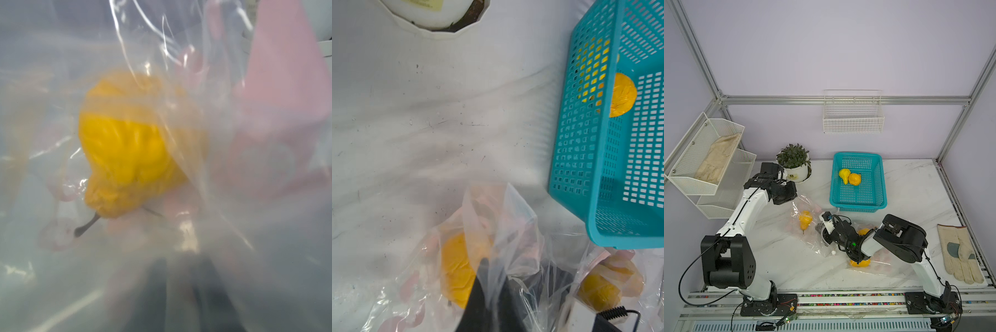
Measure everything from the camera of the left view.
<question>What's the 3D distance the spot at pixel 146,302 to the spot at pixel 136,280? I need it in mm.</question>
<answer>43mm</answer>
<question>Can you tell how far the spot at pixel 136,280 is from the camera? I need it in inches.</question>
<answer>4.2in</answer>
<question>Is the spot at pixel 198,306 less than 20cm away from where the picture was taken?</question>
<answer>yes</answer>
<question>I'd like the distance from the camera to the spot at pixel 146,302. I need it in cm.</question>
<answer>6.8cm</answer>
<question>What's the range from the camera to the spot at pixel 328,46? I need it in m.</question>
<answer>0.217m</answer>
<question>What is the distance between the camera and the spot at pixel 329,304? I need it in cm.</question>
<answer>8.2cm</answer>
